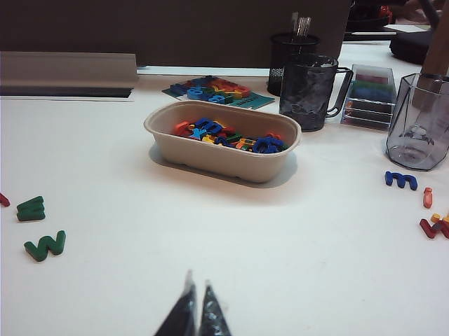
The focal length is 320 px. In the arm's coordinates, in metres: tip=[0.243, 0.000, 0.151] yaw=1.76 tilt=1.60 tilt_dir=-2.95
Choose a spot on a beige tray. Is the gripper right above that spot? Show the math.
Beige tray: pixel (255, 167)
Going straight down, the gripper lands: below the image
Error right in the image ~ 0.034 m
Error up in the image ~ 0.237 m
Image right, in the arm's axes = (cos(yaw), sin(yaw)) = (cos(1.76), sin(1.76)) = (-0.188, 0.982)
Image up, in the arm's axes = (-sin(yaw), cos(yaw)) = (-0.982, -0.188)
Move = error right * image right + error up * image up = 0.034 * (-0.188, 0.982) + 0.237 * (-0.982, -0.188) = (-0.239, -0.011) m
New position = tip + move = (0.243, 0.000) + (-0.239, -0.011) = (0.004, -0.011) m
Distance to move = sqrt((-0.239)**2 + (-0.011)**2) = 0.239 m
Lined up (within 0.02 m)? 0.239 >= 0.02, so no
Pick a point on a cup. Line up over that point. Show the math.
Cup: pixel (309, 73)
Going straight down, the gripper lands: below the image
Error right in the image ~ 0.113 m
Error up in the image ~ 0.385 m
Image right, in the arm's axes = (cos(yaw), sin(yaw)) = (cos(1.76), sin(1.76)) = (-0.188, 0.982)
Image up, in the arm's axes = (-sin(yaw), cos(yaw)) = (-0.982, -0.188)
Move = error right * image right + error up * image up = 0.113 * (-0.188, 0.982) + 0.385 * (-0.982, -0.188) = (-0.399, 0.039) m
New position = tip + move = (0.243, 0.000) + (-0.399, 0.039) = (-0.156, 0.039) m
Distance to move = sqrt((-0.399)**2 + 0.039**2) = 0.401 m
Lined up already (within 0.02 m)? 0.401 >= 0.02, so no
